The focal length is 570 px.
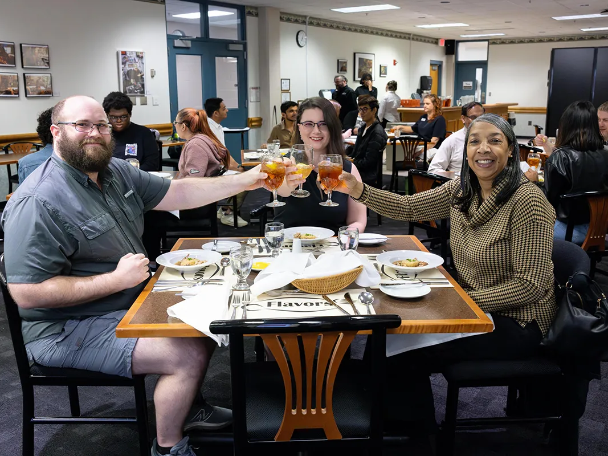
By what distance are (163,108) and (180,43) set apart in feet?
3.63

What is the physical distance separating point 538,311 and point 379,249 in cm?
65

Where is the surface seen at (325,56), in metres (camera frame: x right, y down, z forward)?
(0.45, -3.64, 12.19)

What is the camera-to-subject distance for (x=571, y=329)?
70.5 inches

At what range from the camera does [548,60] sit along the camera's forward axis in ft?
54.9

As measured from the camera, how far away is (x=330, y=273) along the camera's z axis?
1807 mm

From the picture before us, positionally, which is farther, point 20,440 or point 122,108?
point 122,108

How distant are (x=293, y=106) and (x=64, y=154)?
5.11 metres

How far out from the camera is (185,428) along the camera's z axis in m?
1.88

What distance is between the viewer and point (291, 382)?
1.50 metres

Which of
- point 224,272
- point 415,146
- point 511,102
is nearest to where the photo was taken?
point 224,272

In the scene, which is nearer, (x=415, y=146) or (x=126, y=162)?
(x=126, y=162)

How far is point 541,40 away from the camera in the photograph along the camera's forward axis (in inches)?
658

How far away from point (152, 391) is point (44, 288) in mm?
1095

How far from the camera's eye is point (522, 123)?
17.2 metres

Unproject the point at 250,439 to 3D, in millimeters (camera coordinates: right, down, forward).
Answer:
(-148, 584, 1583)

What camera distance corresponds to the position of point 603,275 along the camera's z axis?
416 centimetres

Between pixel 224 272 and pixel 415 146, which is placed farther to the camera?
pixel 415 146

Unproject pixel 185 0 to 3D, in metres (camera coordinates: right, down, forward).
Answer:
(-1.87, -3.58, 9.01)

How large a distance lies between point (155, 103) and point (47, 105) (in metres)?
1.71

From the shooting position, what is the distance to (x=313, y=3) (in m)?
9.81

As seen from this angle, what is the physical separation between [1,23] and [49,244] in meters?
6.15

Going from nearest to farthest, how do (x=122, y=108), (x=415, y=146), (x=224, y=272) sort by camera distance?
(x=224, y=272) → (x=122, y=108) → (x=415, y=146)
